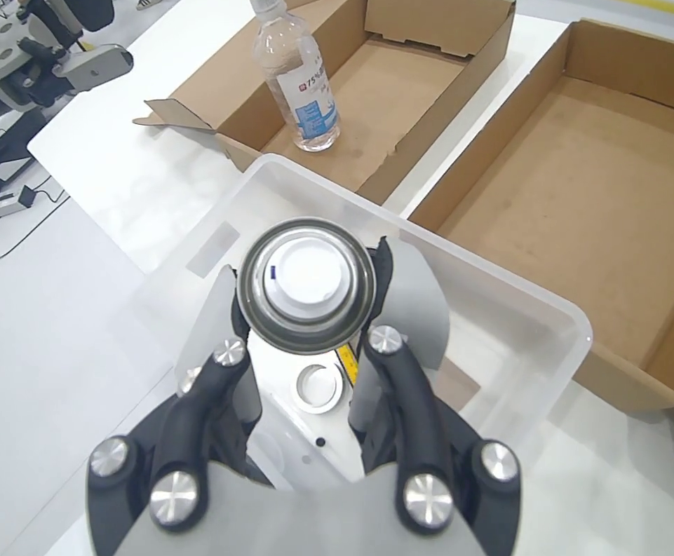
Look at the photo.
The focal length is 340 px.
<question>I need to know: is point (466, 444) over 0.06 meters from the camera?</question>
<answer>Yes.</answer>
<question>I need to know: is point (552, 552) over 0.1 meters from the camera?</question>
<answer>Yes.</answer>
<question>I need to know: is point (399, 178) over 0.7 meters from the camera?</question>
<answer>No.</answer>
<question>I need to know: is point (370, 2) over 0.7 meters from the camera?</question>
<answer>No.</answer>
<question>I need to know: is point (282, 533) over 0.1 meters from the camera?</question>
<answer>No.</answer>
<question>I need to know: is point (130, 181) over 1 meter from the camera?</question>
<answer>No.</answer>
